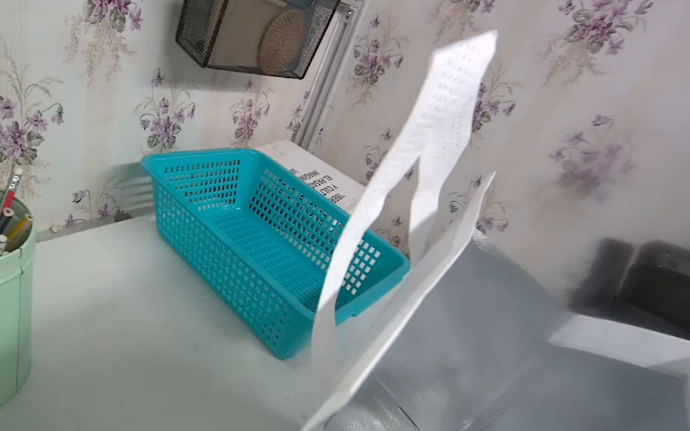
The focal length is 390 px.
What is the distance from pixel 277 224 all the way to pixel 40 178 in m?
0.378

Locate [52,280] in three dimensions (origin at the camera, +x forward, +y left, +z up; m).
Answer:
(0.399, 0.343, -0.072)

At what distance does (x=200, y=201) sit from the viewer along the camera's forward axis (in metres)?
0.637

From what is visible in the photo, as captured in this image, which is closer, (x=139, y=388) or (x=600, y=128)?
(x=139, y=388)

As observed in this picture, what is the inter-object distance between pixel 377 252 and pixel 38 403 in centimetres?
47.4

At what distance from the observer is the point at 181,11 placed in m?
0.542

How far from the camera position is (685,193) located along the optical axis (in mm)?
776

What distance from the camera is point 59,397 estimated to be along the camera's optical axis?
1.008 feet

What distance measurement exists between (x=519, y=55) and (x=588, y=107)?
14.4cm

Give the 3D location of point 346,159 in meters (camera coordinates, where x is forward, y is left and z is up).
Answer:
(0.996, 0.006, 0.126)

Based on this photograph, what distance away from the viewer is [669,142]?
77.2cm

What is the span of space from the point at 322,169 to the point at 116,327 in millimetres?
536

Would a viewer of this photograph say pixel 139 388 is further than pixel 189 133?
No

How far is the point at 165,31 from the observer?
53.3 centimetres

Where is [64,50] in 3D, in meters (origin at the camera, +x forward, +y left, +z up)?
(0.417, 0.333, 0.186)

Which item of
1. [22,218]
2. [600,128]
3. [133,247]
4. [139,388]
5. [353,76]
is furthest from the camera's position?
[353,76]

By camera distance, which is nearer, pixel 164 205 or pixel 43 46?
pixel 43 46

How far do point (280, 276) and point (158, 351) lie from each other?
0.795 feet

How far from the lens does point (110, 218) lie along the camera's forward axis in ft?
1.886

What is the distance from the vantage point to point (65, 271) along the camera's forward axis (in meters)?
0.419

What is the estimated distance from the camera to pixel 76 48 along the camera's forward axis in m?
0.430

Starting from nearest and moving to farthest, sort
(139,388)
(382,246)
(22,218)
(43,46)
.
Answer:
(22,218) < (139,388) < (43,46) < (382,246)

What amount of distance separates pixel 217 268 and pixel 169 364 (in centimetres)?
12.9
